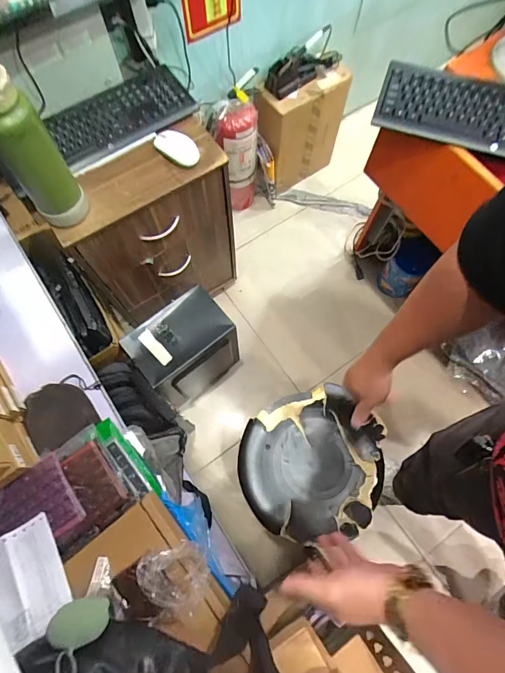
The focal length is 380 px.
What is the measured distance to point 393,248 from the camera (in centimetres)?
126.2

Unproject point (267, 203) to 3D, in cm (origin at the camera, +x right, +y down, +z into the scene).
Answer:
(6.0, -51.6, 147.3)

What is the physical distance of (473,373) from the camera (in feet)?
3.90

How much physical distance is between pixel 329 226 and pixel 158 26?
33.73 inches

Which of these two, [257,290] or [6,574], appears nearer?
[6,574]

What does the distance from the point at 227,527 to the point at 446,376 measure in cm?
82.7

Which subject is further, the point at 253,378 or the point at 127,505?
the point at 253,378

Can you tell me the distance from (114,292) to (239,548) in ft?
2.67

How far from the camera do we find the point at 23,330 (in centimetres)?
75.4

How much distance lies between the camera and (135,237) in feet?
2.88

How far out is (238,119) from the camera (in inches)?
43.62

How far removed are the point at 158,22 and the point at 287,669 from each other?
1291 mm

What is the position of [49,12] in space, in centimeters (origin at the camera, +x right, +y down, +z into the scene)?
(-33.9, -54.4, 63.7)

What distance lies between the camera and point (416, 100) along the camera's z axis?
70.4cm

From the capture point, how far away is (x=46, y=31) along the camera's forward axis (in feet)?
2.21

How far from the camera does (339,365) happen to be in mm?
1347

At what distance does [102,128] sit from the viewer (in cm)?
81.8

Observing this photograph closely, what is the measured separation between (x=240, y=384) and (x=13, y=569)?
0.86m

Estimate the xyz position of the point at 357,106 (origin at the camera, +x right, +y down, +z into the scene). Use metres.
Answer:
(0.426, -0.928, 1.533)

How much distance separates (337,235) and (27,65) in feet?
3.60

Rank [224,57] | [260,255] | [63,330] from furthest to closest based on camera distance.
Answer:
[260,255] → [224,57] → [63,330]

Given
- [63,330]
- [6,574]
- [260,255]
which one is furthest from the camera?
[260,255]

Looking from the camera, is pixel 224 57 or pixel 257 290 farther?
pixel 257 290
